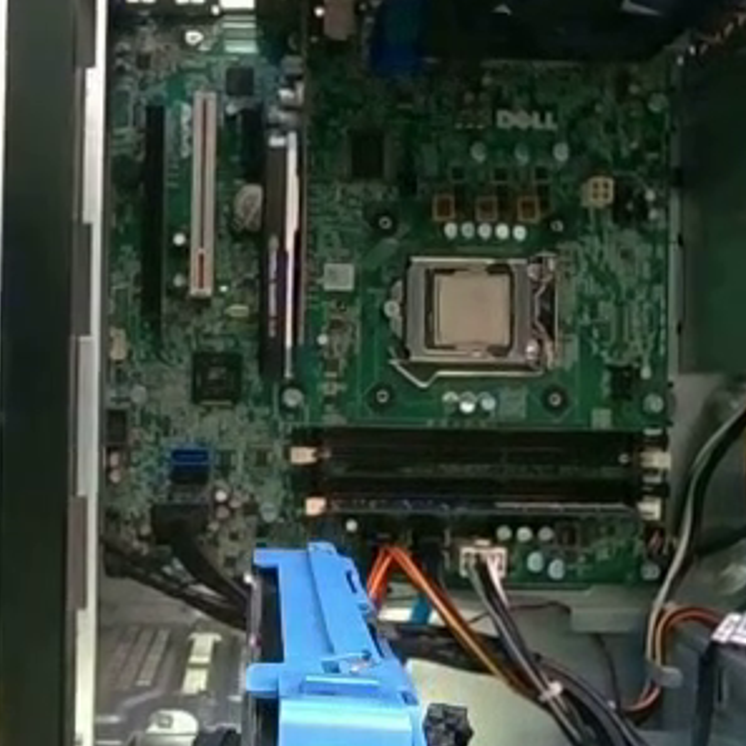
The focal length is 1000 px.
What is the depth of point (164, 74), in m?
0.43
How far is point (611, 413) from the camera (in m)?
0.43
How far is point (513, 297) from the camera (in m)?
0.42
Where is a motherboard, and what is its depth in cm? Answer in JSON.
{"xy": [385, 310], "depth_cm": 42.5}
